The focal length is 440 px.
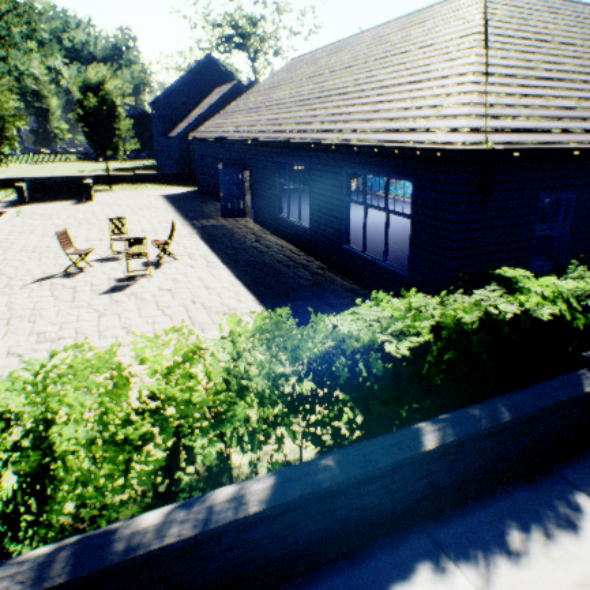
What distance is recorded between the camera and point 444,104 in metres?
8.07

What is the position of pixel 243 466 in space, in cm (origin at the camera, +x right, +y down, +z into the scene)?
(-58, 195, 524)

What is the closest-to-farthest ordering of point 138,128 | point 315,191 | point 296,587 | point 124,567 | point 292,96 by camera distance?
point 124,567, point 296,587, point 315,191, point 292,96, point 138,128

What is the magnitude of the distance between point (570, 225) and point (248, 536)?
8.52m

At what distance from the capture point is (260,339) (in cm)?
440

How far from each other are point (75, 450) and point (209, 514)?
1.70m

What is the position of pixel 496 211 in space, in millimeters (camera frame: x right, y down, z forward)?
(3731, -1549, 7750)

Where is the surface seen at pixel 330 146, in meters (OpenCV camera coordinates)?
(0.93, -3.83, 10.87)

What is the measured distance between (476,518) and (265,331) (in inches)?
108

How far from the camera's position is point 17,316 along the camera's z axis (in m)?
9.49

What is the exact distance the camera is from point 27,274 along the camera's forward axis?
1220 centimetres

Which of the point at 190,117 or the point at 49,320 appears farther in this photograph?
the point at 190,117

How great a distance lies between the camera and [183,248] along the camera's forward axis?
1465cm

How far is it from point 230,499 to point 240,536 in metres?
0.31

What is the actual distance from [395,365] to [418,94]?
708 cm

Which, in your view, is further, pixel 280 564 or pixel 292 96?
pixel 292 96

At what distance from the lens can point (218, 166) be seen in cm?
2318

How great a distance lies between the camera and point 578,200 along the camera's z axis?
852 centimetres

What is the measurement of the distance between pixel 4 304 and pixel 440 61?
11.4 m

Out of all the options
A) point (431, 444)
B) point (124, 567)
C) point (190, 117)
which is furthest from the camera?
point (190, 117)

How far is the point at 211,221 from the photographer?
19.0 meters

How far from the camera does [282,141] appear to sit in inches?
535

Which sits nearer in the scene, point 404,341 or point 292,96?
point 404,341
